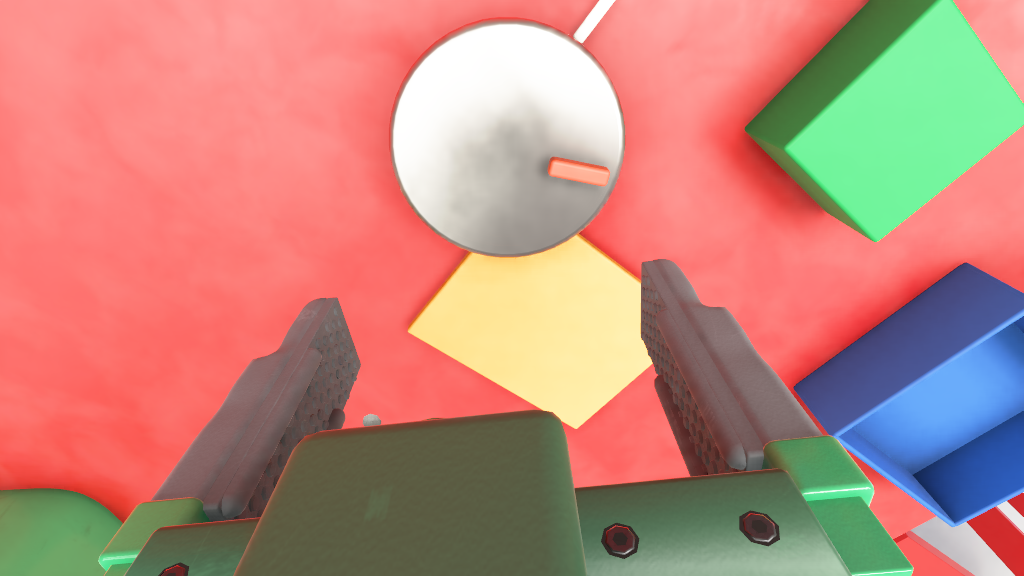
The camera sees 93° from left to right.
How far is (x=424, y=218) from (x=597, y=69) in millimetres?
104

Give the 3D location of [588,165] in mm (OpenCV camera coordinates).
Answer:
(35, -55, 219)

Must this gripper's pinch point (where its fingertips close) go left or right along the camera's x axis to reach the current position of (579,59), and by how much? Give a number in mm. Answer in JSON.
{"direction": "right", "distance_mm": 34}

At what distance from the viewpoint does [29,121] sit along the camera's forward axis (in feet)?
0.833

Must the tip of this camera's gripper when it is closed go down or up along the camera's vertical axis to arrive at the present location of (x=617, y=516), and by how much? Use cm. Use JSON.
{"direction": "down", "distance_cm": 2.2}

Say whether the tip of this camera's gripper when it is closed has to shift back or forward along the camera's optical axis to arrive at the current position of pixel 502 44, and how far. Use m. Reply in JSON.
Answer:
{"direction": "forward", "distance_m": 0.043}

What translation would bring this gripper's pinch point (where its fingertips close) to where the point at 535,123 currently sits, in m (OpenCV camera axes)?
(0.017, -0.083, 0.059)

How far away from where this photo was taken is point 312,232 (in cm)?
28.9

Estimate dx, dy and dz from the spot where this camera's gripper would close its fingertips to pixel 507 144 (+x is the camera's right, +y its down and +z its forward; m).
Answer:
(0.004, -0.075, 0.063)

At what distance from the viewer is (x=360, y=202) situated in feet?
0.919

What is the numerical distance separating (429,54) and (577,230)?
0.105 metres

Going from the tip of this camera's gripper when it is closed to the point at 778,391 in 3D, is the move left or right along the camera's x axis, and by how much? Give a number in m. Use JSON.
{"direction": "right", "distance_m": 0.058}

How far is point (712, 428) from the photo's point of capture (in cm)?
9.2

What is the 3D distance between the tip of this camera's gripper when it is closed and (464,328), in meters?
0.161

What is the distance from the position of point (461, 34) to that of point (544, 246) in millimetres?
103

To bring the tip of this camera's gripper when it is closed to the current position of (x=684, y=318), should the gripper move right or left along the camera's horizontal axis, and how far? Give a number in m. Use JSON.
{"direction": "right", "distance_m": 0.049}

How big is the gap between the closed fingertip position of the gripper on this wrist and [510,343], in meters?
0.168

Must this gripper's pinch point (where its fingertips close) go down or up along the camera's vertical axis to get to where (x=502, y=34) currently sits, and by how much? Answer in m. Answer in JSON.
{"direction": "up", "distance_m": 0.113}

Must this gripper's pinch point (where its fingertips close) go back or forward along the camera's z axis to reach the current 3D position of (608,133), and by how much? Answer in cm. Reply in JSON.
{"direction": "forward", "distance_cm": 6.2}

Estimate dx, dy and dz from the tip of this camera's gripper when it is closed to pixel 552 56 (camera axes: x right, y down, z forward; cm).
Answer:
(2.3, -10.6, 4.5)
